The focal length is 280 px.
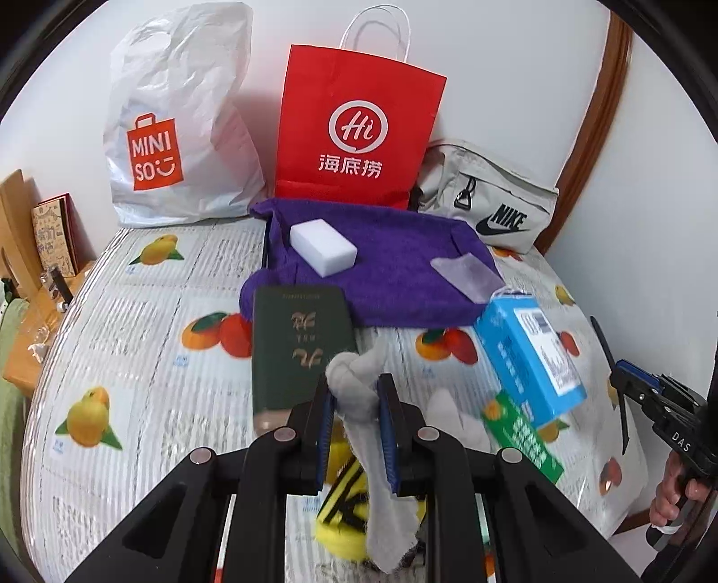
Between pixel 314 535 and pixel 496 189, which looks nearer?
pixel 314 535

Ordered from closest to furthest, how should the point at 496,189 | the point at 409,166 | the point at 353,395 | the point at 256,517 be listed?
the point at 256,517, the point at 353,395, the point at 409,166, the point at 496,189

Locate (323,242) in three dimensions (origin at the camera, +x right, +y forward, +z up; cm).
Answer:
(-3.7, 32.6, 8.3)

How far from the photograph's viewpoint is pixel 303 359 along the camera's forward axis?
18.5 centimetres

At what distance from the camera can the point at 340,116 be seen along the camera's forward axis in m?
0.319

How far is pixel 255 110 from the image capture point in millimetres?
365

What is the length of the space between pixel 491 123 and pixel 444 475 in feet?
2.145

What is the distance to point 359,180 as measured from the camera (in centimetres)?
40.1

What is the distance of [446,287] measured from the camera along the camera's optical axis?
1.200 feet

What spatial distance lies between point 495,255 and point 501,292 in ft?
0.587

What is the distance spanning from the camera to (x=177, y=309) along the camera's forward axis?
256 mm

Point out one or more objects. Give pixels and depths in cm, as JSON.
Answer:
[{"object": "white foam block", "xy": [323, 247], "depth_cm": 32.0}, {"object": "red paper bag", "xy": [359, 126], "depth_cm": 33.3}, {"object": "blue tissue pack", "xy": [530, 354], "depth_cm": 24.7}, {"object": "folded purple towel", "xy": [395, 278], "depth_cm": 35.8}, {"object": "grey zip bag", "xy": [489, 206], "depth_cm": 43.9}, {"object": "green snack packet", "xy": [525, 437], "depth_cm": 20.1}]

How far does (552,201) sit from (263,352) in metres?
0.662

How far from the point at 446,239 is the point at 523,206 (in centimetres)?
19.7

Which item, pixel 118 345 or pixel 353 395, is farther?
pixel 118 345

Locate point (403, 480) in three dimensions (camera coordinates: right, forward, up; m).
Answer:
(0.013, 0.064, -0.046)

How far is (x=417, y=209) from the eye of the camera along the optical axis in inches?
20.14

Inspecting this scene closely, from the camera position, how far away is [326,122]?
32.4 centimetres
